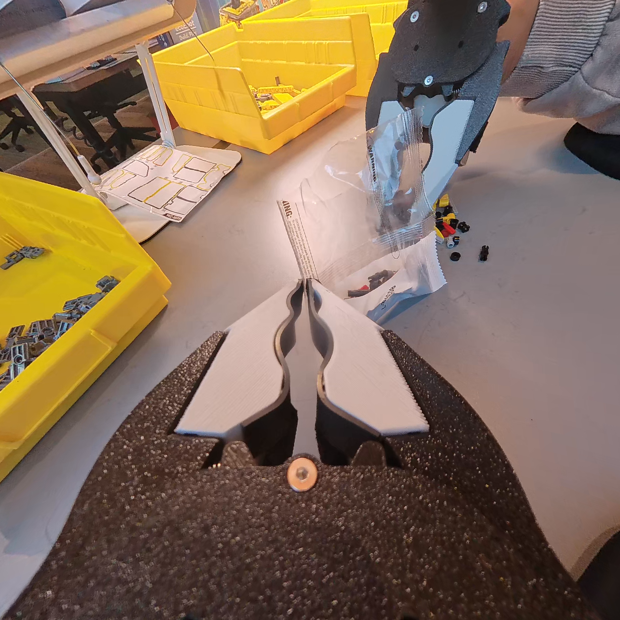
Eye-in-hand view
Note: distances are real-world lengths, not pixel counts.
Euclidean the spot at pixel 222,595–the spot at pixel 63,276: 0.375 metres
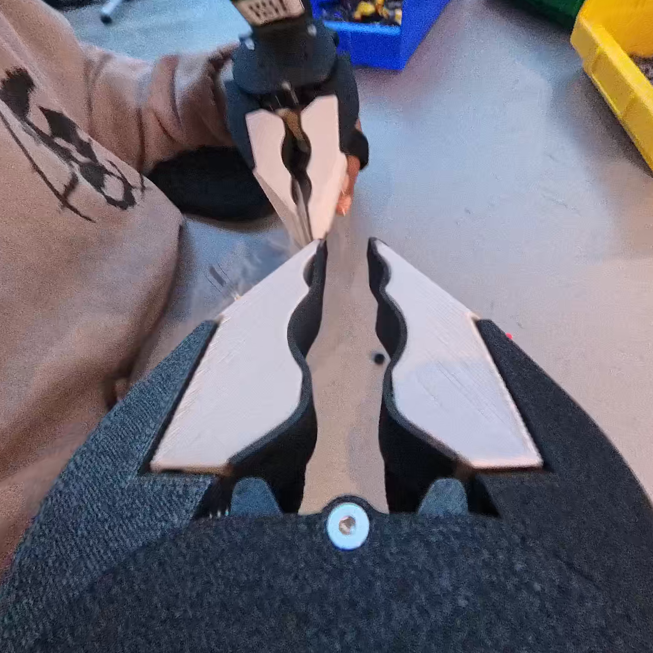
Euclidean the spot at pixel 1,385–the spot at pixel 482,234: 0.324 metres
